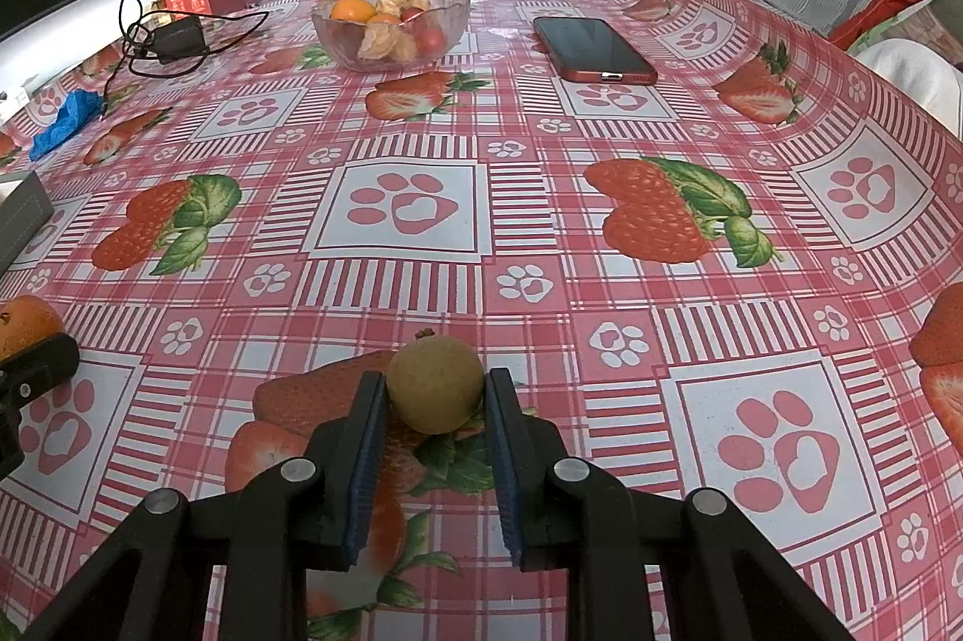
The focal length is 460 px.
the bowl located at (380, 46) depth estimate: 0.30 m.
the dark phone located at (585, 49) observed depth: 0.32 m.
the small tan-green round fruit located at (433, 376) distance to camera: 0.11 m.
